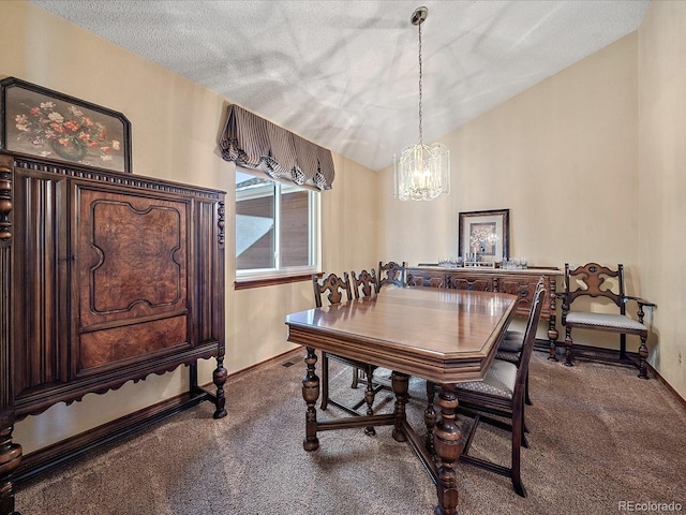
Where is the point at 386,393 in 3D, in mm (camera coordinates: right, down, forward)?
(360, 1123, 2398)

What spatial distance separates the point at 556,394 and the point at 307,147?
3443 mm

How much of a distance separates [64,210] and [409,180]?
7.38 ft

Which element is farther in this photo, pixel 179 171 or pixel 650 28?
pixel 650 28

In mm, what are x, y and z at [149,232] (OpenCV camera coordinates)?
(-1160, -151, 1736)

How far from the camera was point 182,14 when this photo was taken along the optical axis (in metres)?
1.80

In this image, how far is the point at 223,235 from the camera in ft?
7.24

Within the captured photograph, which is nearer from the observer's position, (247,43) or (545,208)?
(247,43)

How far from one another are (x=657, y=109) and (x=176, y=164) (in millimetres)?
4279

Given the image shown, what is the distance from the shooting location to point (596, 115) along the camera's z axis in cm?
333

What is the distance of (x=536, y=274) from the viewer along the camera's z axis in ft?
10.6

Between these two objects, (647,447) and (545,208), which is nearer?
(647,447)

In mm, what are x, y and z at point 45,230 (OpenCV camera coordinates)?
(-1389, -128, 1352)

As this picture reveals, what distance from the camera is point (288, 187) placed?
3477mm

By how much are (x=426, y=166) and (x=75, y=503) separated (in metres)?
2.94

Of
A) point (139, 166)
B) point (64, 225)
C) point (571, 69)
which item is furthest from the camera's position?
point (571, 69)

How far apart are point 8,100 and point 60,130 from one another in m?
0.22

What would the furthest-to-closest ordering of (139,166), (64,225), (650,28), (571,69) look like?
(571,69)
(650,28)
(139,166)
(64,225)

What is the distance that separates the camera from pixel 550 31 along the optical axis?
2783 millimetres

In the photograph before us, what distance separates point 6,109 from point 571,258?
16.4 ft

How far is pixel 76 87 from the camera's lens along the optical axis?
70.0 inches

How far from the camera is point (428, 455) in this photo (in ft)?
5.06

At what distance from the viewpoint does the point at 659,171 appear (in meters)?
2.65
